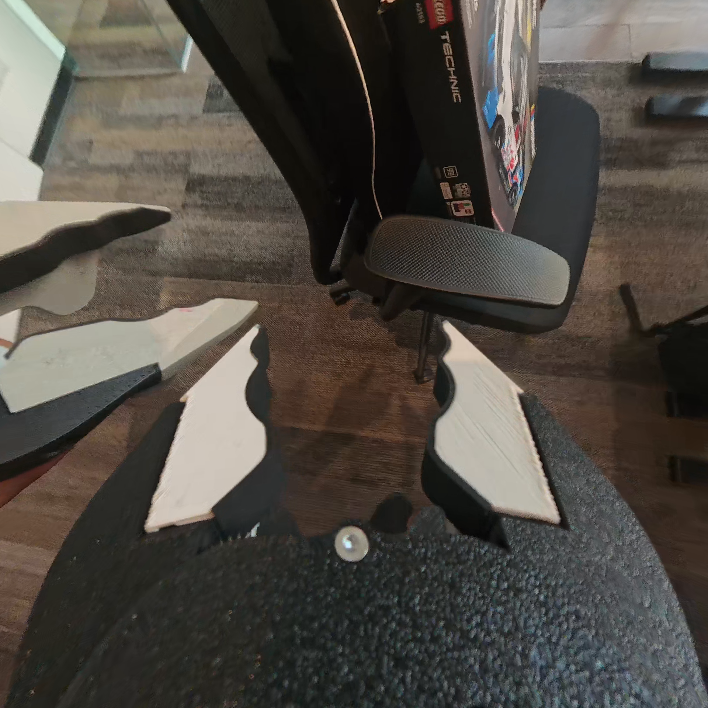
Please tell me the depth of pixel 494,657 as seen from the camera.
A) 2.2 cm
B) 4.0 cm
B)
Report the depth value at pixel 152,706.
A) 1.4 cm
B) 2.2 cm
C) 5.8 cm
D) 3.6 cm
D)
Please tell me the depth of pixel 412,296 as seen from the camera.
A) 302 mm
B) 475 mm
B)
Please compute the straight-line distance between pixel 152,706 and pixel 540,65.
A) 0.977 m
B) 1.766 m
B)
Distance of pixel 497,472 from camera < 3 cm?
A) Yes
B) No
B)
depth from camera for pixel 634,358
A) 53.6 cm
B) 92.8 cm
B)
